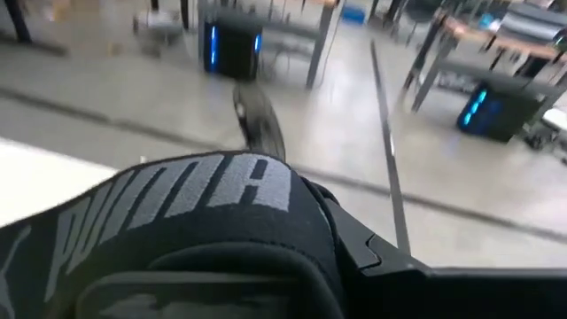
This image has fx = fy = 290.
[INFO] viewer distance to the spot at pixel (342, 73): 3.24 meters.
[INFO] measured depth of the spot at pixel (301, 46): 2.89 meters.
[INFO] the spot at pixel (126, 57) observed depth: 2.74 meters.
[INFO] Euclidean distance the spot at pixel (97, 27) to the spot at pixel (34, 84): 1.34 meters.
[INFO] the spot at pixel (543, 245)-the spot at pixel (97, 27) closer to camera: The spot at pixel (543, 245).
